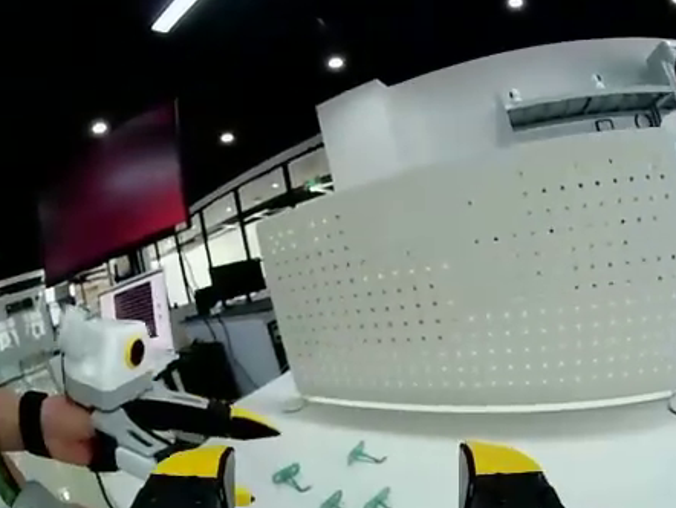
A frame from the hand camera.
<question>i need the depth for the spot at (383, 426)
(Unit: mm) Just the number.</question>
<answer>453</answer>
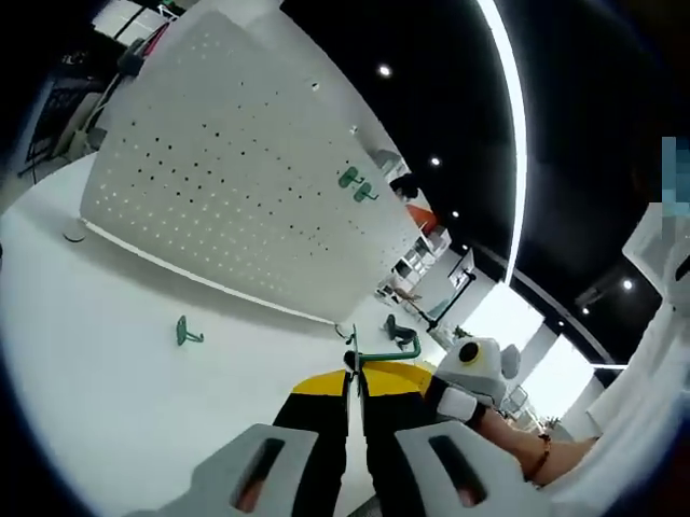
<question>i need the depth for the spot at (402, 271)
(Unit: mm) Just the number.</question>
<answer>4731</answer>
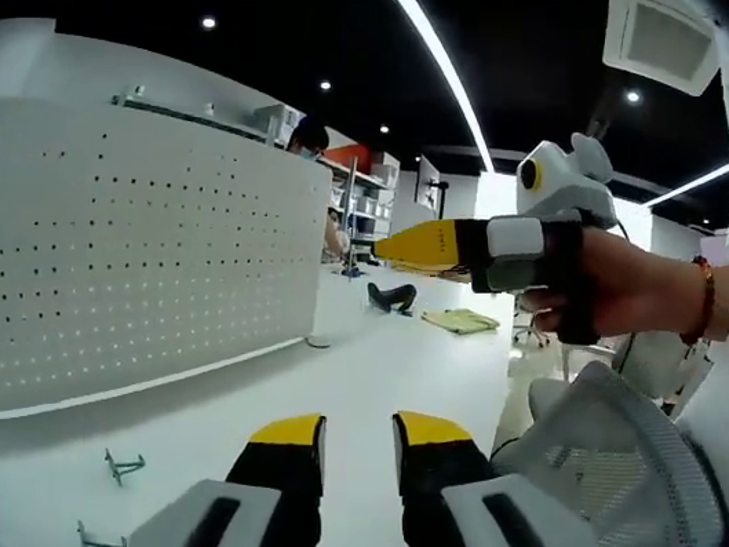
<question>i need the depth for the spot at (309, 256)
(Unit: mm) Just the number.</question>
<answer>582</answer>
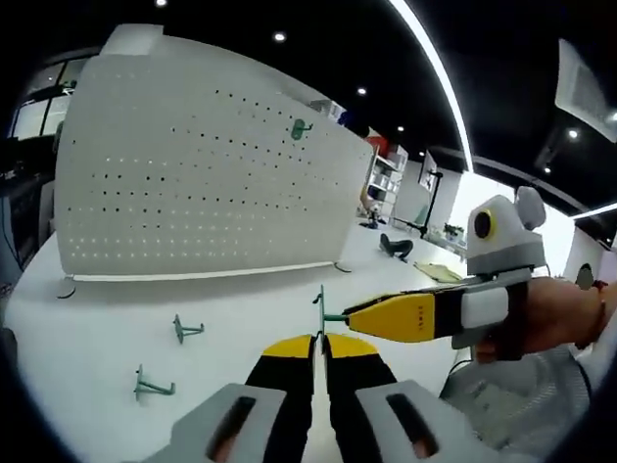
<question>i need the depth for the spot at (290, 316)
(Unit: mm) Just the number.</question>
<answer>330</answer>
